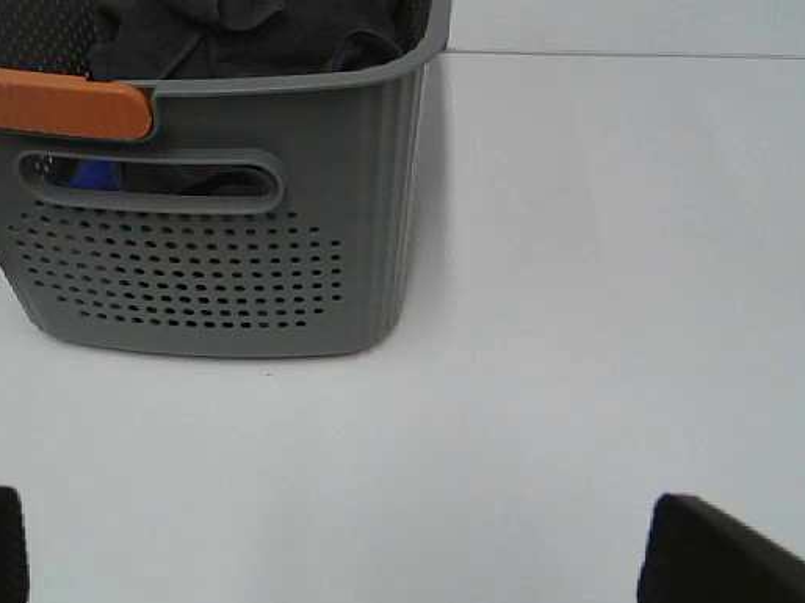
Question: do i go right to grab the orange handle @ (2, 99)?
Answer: no

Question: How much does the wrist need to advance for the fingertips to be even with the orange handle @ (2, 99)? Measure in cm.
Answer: 23.8cm

